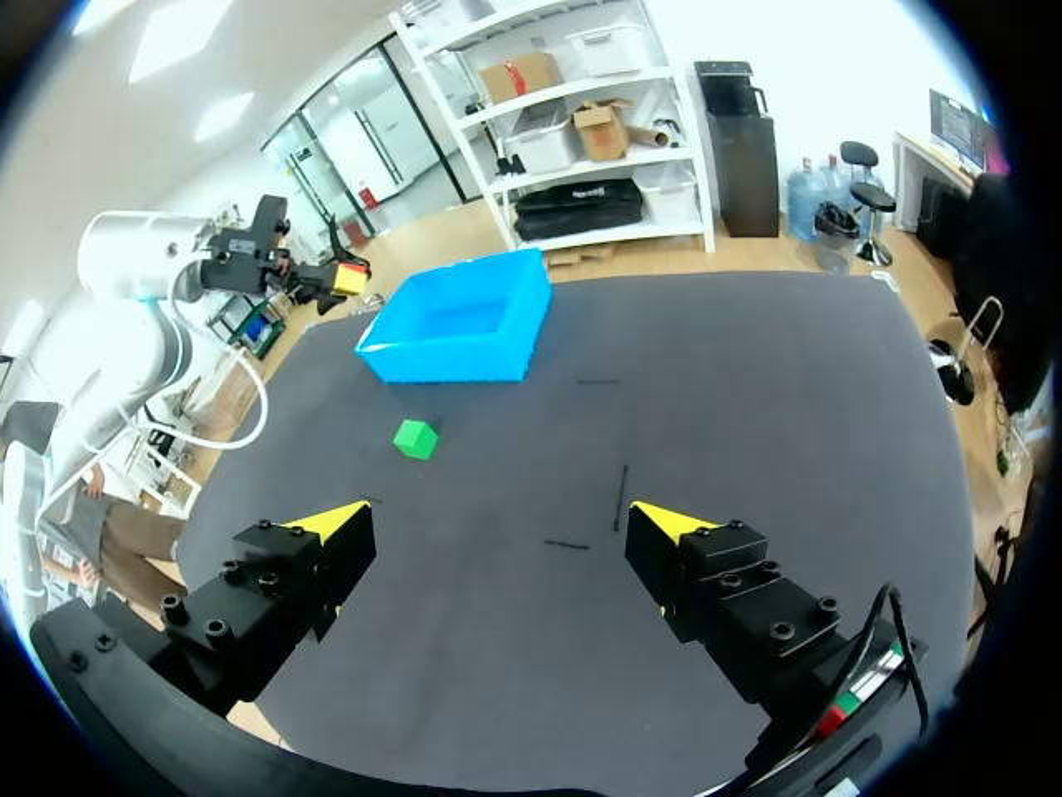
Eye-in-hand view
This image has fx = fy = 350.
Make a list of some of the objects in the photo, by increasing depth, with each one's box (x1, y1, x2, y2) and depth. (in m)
- green cube: [393, 418, 438, 460], 0.350 m
- blue plastic bin: [355, 249, 553, 384], 0.490 m
- cardboard box: [572, 100, 631, 161], 1.192 m
- white metal shelf: [488, 144, 692, 194], 1.248 m
- clear plastic storage box: [504, 100, 581, 173], 1.306 m
- clear plastic storage box: [632, 163, 700, 224], 1.373 m
- white metal shelf: [519, 221, 705, 251], 1.586 m
- black bag: [514, 179, 642, 241], 1.673 m

